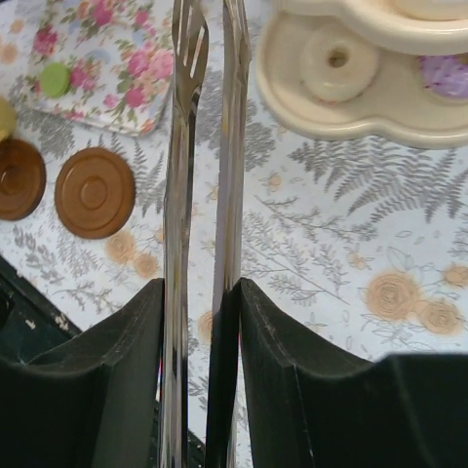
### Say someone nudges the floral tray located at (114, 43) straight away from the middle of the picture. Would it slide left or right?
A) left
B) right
A) left

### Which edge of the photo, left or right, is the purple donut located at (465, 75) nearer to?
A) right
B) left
A) right

